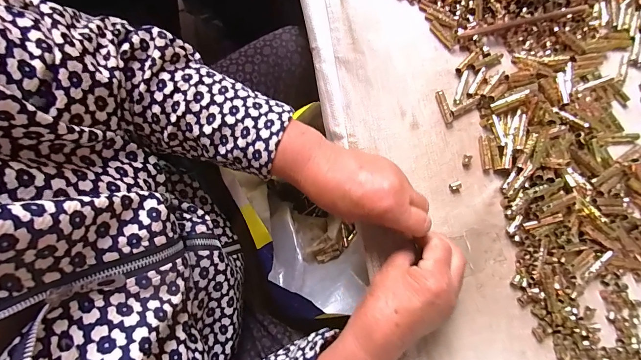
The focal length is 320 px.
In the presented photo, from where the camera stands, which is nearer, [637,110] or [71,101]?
[71,101]

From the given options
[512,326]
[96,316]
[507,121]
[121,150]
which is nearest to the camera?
[96,316]

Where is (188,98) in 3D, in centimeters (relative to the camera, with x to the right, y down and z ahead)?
(-11.5, -7.1, 27.8)

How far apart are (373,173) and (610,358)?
0.31 meters

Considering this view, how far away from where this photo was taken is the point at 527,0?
39.2cm

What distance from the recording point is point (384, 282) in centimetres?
28.1

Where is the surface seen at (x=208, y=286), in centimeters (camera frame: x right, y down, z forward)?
(-11.0, 10.4, 31.4)

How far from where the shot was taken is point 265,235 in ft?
1.20

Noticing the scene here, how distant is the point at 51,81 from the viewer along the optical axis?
221mm

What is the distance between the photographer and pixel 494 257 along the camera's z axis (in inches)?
13.37

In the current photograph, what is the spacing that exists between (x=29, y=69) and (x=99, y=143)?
0.217 ft

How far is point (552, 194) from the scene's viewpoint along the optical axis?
341 millimetres

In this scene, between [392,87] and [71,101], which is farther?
[392,87]

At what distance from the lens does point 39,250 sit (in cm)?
17.9

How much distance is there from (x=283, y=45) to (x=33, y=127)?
0.31m

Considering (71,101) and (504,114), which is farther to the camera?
(504,114)

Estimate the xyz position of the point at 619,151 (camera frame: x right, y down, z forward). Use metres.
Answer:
(0.354, -0.033, 0.380)

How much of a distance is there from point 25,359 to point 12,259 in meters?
0.05

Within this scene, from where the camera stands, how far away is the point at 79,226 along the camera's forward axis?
7.74 inches

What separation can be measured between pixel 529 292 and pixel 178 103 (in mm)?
388

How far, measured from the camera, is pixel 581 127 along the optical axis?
1.173 feet

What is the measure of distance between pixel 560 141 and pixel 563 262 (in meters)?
0.13

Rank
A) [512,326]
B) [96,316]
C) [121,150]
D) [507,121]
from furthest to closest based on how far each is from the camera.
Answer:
[507,121] → [512,326] → [121,150] → [96,316]
